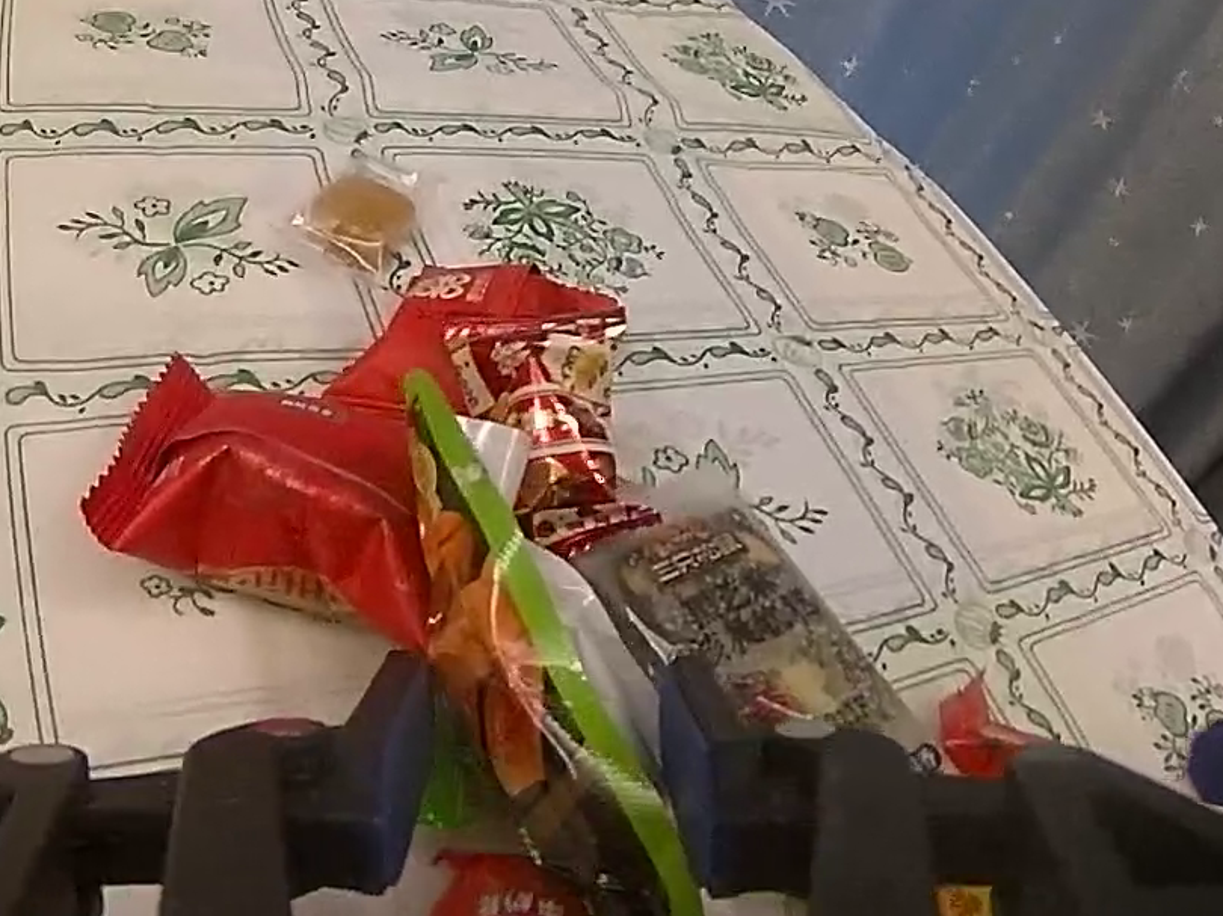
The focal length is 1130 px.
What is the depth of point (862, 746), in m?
0.097
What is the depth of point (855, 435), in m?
0.277
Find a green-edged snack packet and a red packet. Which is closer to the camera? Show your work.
Green-edged snack packet: pixel (594, 818), depth: about 13.7 cm
Red packet: pixel (275, 497), depth: about 17.8 cm
Depths: 13.7 < 17.8
Closer to the camera: green-edged snack packet
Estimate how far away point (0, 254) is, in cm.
22.7
